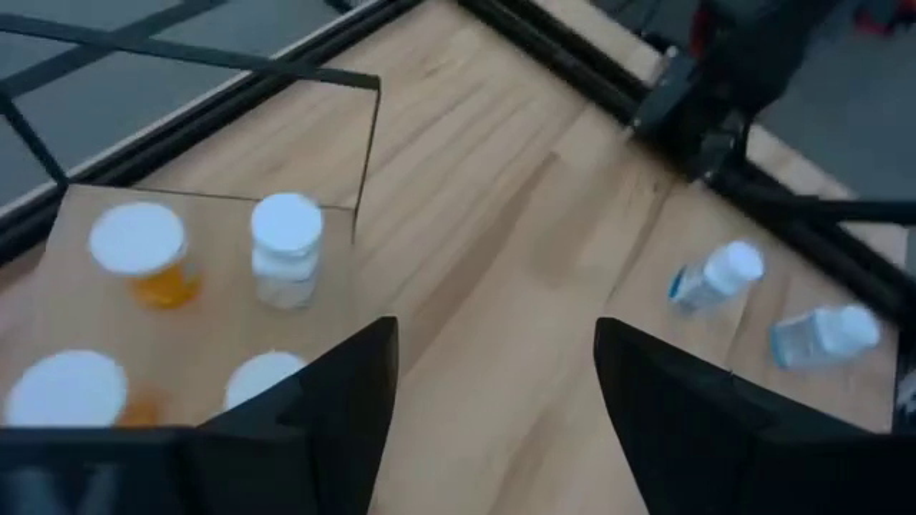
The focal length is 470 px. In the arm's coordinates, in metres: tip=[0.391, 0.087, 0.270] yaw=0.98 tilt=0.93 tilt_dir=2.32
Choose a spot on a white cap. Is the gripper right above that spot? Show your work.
White cap: at (138, 245)
Going straight down, the gripper lands at: (366, 477)
Gap right in the picture ≈ -0.149 m
Gap up in the picture ≈ 0.097 m
Picture right, in the arm's axes = (cos(yaw), sin(yaw)) = (cos(0.98), sin(0.98)) = (0.557, 0.830)
Picture up, in the arm's axes = (-sin(yaw), cos(yaw)) = (-0.830, 0.557)
Move = gap right · picture right + gap up · picture up = -0.149 · (0.557, 0.830) + 0.097 · (-0.830, 0.557) = (-0.164, -0.070) m
Goal = tip + move = (0.391, 0.087) + (-0.164, -0.070) = (0.227, 0.017) m
Distance to move = √((-0.164)² + (-0.070)²) = 0.178 m
Lined up (within 0.02 m)? 0.178 ≥ 0.02, so no
